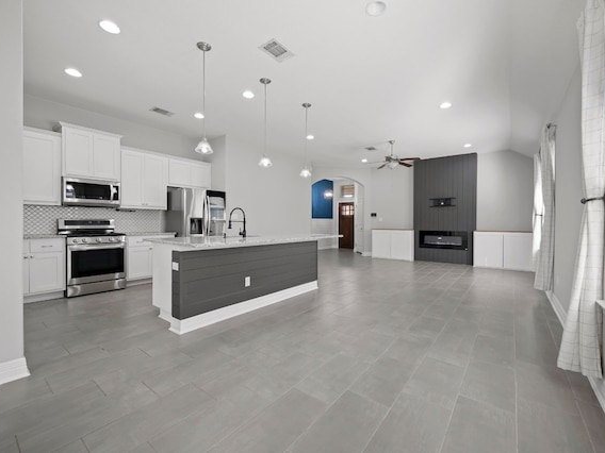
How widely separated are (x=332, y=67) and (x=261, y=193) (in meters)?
4.07

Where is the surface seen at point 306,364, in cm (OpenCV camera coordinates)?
(3, 114, 229)

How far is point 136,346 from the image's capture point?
2.65 m

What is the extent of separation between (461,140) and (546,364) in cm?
546

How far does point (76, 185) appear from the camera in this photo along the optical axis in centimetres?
446

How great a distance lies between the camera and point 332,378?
2078 mm

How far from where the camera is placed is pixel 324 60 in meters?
3.25

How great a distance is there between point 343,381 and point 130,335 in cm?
225

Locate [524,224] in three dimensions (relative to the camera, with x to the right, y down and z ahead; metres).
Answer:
(5.83, -0.04, 7.12)

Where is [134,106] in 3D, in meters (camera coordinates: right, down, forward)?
(-2.83, -2.03, 4.73)

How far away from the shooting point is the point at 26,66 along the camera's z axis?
352 cm

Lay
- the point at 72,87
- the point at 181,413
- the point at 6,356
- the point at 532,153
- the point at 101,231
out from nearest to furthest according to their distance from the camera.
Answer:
the point at 181,413 < the point at 6,356 < the point at 72,87 < the point at 101,231 < the point at 532,153

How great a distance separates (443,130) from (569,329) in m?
4.67

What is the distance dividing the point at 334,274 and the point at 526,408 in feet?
14.9

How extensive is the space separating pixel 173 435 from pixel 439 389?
172cm

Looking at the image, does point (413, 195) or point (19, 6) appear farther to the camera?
point (413, 195)

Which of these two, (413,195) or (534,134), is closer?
(534,134)

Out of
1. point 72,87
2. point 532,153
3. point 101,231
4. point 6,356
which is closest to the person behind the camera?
point 6,356

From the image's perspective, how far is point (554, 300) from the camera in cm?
380

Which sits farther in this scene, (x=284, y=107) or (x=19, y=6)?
(x=284, y=107)

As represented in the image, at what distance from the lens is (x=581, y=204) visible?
2.55m

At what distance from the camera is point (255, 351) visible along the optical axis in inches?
99.5

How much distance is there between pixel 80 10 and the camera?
101 inches
